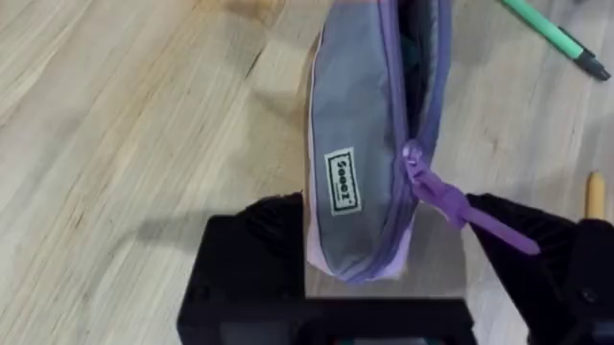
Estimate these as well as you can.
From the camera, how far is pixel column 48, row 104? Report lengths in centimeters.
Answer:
Along the camera's viewing axis, pixel column 48, row 104 is 25.9cm out.
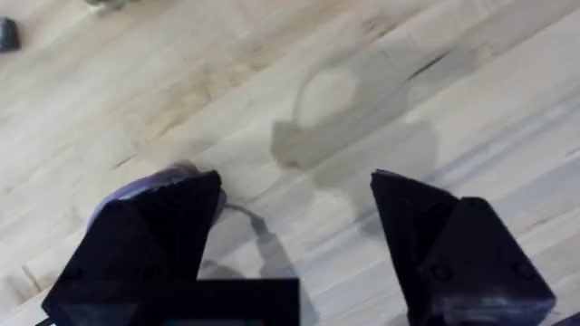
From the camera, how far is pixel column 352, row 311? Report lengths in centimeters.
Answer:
Along the camera's viewing axis, pixel column 352, row 311 is 42.5cm out.
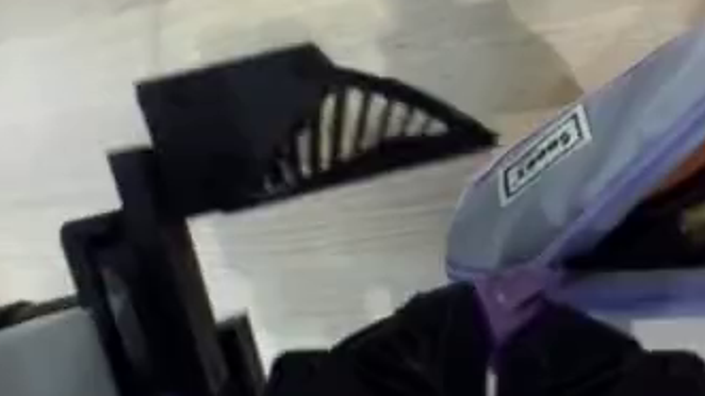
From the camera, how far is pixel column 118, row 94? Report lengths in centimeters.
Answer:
Along the camera's viewing axis, pixel column 118, row 94 is 45.8cm out.
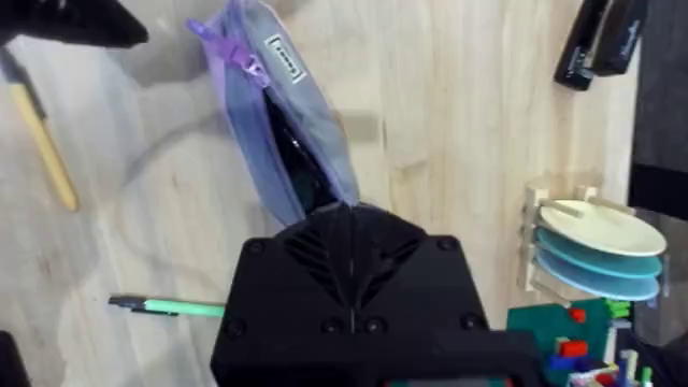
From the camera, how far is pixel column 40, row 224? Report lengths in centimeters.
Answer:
Along the camera's viewing axis, pixel column 40, row 224 is 35.4cm out.
